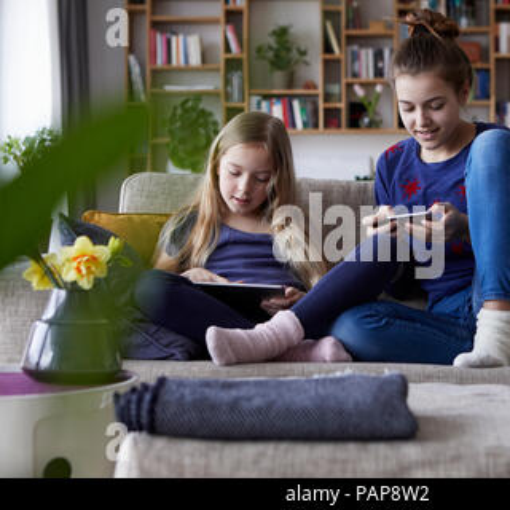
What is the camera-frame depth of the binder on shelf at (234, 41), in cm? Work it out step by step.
Edge pixels: (228, 23), (237, 54)
Real size across the view: about 22.9 cm
Size in pixels = sqrt((237 - 228)^2 + (54 - 23)^2) = 32 px
Focal length: about 790 px
Depth = focal length * real size / size in pixels = 790 * 22.9 / 32 = 565.3 cm
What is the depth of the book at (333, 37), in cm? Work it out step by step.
Edge pixels: (326, 19), (338, 54)
Real size across the view: about 26.6 cm
Size in pixels = sqrt((338 - 326)^2 + (54 - 19)^2) = 37 px
Depth = focal length * real size / size in pixels = 790 * 26.6 / 37 = 567.9 cm
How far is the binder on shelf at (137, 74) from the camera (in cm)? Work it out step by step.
Edge pixels: (132, 53), (140, 101)
Real size across the view: about 34.5 cm
Size in pixels = sqrt((140 - 132)^2 + (101 - 53)^2) = 49 px
Depth = focal length * real size / size in pixels = 790 * 34.5 / 49 = 556.2 cm
